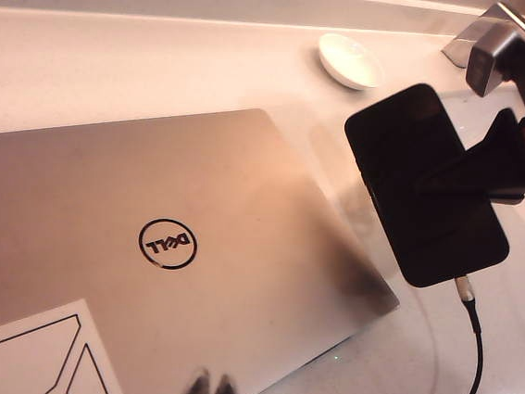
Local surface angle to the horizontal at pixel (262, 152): 0 degrees
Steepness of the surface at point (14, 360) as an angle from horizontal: 1 degree
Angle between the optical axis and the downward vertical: 46 degrees
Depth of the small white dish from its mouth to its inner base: 14 millimeters
